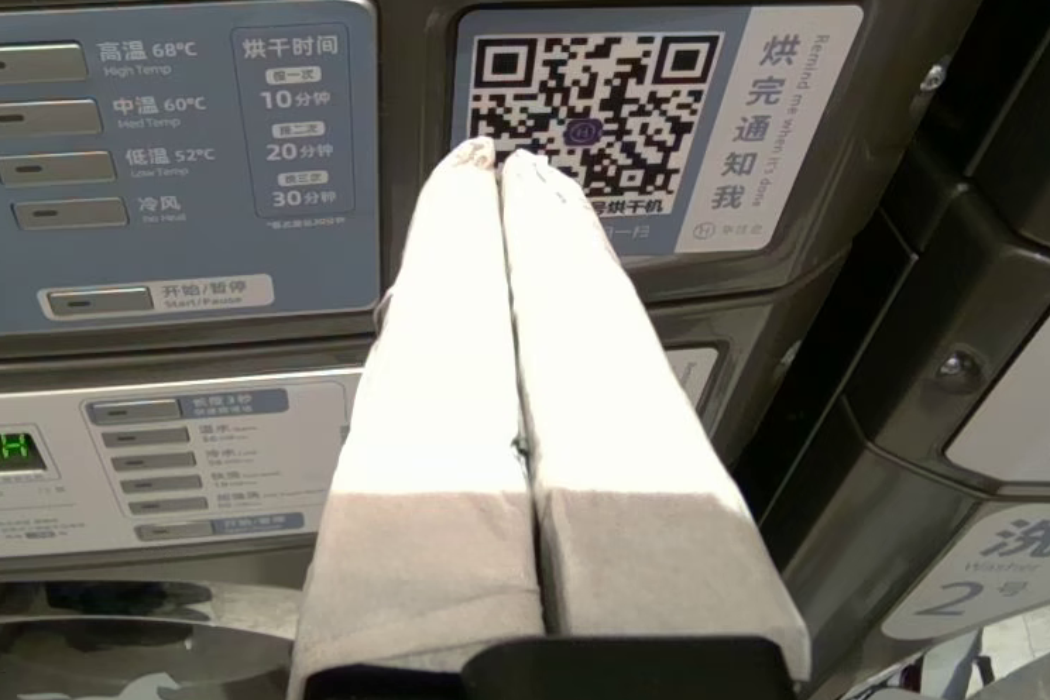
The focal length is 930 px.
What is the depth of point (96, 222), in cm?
23.4
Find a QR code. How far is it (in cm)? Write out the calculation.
Location: (590, 98)
Endpoints: (469, 124), (696, 124)
Size in pixels = 696 - 469 = 227 px
Actual size ~ 5.9 cm
Depth = focal length * actual size / size in pixels = 930 * 5.9 / 227 = 24.2 cm
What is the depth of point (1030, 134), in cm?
30.5
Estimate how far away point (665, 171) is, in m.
0.251
